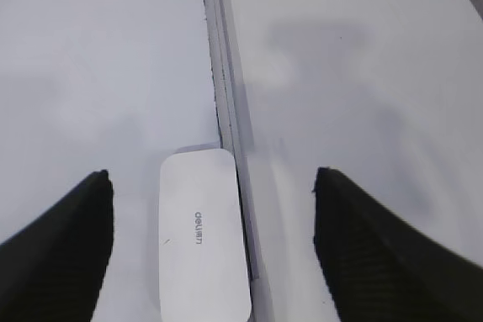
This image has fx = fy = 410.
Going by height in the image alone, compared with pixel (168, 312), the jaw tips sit higher.
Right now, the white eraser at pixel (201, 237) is 17.9 cm from the gripper tips.
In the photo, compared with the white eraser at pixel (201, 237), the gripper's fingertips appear higher.
